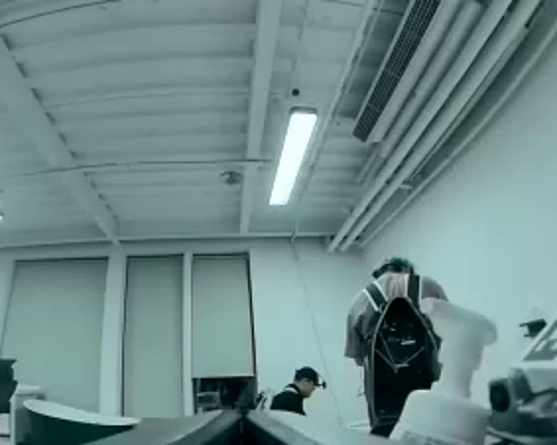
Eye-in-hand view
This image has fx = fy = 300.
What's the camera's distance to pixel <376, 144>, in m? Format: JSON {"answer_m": 2.93}
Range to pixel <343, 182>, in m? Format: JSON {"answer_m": 3.45}
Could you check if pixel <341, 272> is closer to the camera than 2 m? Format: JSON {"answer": false}
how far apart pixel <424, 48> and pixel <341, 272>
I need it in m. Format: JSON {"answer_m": 2.99}
